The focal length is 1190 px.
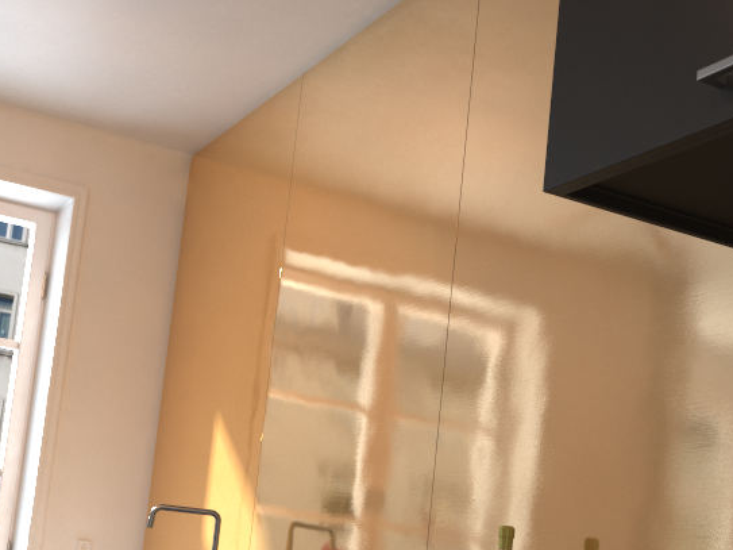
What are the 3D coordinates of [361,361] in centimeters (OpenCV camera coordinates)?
(-2, 25, 342)

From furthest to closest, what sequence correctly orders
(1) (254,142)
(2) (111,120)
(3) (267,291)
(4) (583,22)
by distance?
(2) (111,120), (1) (254,142), (3) (267,291), (4) (583,22)

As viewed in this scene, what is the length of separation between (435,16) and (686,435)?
5.39 feet

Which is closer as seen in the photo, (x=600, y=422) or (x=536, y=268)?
(x=600, y=422)

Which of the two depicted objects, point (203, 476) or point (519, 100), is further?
point (203, 476)

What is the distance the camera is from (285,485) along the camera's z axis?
12.1ft

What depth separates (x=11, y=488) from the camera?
15.5ft

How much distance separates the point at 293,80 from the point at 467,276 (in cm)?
153

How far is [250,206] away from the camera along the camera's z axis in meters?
4.42

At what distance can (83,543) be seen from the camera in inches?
180

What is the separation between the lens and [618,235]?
255cm

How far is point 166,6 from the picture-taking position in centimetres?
384

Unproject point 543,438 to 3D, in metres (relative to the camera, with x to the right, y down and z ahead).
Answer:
(0.39, 0.36, 2.61)

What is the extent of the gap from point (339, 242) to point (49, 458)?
166cm

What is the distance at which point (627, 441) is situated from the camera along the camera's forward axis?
7.79 ft

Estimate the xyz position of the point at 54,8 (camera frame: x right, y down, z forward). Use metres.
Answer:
(-1.00, -0.85, 3.92)

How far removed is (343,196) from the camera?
147 inches

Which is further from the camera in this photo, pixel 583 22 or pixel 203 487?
pixel 203 487

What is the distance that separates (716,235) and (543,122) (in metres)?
0.82

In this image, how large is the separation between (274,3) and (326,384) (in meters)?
1.17

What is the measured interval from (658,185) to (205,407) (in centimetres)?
272

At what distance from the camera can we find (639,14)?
1872 millimetres

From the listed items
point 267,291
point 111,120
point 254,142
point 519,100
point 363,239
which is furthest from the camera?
point 111,120
